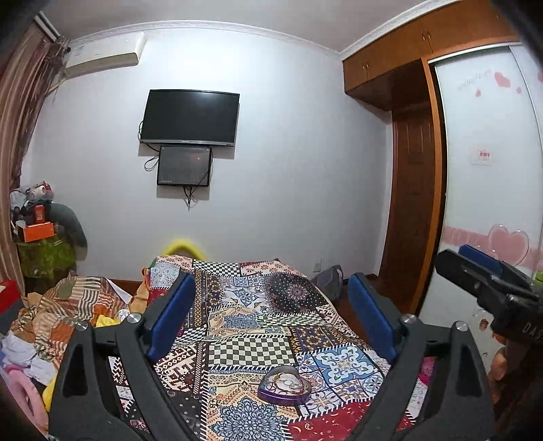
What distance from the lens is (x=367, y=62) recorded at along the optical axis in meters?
1.37

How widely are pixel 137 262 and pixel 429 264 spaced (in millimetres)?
2105

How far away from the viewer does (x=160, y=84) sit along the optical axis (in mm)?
1238

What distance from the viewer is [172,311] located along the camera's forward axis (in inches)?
3.36

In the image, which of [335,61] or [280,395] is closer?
[280,395]

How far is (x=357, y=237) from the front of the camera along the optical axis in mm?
2074

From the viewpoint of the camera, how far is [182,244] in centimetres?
151.2

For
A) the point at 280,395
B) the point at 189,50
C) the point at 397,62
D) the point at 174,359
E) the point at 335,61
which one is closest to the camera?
the point at 280,395

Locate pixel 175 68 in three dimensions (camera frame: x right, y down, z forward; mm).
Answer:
(-796, -1238, 1249)

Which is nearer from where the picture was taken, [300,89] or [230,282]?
[230,282]

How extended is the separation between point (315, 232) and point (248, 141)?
986 mm

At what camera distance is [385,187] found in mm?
2112

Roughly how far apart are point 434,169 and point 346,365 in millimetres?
1899

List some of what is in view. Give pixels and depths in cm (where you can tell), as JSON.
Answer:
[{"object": "patchwork bedspread", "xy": [251, 326]}, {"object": "wooden door", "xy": [414, 231], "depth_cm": 170.6}, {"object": "TV", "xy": [190, 117], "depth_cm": 132.1}, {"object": "purple heart-shaped jewelry box", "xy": [284, 389], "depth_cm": 29.7}]

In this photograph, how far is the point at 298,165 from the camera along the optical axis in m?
1.73

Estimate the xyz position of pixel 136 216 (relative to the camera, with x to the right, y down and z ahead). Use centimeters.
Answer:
(-104.5, -1.5, 135.9)

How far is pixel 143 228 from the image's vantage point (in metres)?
1.39

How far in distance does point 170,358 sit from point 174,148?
53.16 inches
